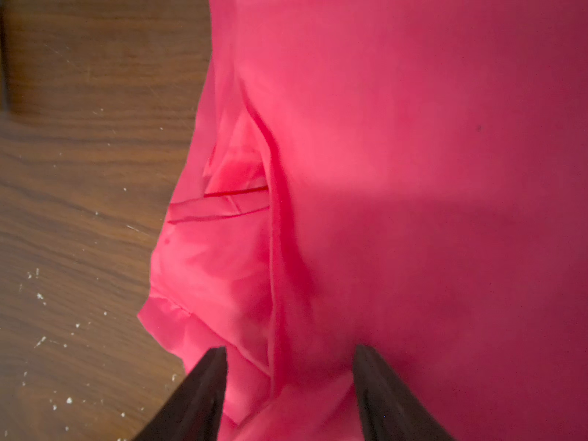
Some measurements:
(1) Describe the move, relative to the hand, that would put the fingertips at the pink garment seen at (x=395, y=208).
Solution: 3.9 cm right, 5.1 cm up, 2.1 cm forward.
